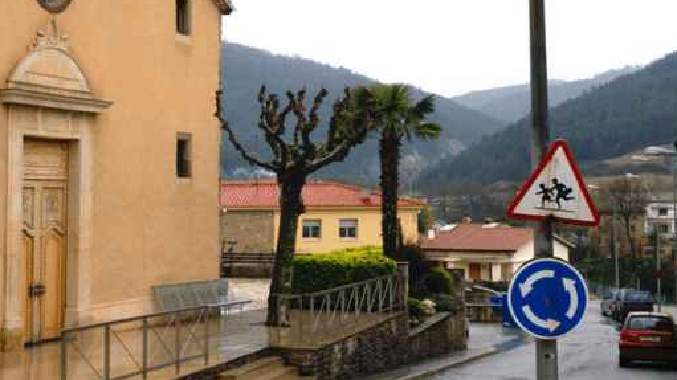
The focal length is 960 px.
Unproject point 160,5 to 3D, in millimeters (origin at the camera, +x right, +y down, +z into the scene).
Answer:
(-3913, -4060, 21243)

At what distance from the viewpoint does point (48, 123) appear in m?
17.6

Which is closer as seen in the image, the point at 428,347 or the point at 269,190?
the point at 428,347

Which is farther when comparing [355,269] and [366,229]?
[366,229]

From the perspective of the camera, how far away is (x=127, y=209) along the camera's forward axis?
19.8 m

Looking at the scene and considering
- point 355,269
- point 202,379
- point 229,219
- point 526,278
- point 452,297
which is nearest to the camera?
point 526,278

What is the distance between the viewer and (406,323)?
2295 cm

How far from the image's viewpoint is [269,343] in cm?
1739

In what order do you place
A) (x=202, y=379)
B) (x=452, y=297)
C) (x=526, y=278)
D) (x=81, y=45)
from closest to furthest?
(x=526, y=278) < (x=202, y=379) < (x=81, y=45) < (x=452, y=297)

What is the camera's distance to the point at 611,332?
40.9 m

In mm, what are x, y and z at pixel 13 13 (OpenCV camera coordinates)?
(-5654, -3070, 16831)

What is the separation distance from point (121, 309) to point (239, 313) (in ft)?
14.0

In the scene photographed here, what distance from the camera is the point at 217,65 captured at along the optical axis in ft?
76.0

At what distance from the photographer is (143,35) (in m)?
20.6

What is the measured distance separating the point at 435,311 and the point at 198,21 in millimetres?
10691

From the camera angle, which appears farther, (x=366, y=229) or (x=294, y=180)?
(x=366, y=229)

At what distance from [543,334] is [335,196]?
1655 inches

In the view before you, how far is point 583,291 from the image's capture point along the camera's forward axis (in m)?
6.55

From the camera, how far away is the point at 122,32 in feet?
65.4

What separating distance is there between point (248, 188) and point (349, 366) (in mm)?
29444

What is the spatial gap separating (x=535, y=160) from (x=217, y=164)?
1665 centimetres

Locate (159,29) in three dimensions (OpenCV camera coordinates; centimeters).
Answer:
(-393, -352, 2117)

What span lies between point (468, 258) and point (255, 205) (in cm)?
3087
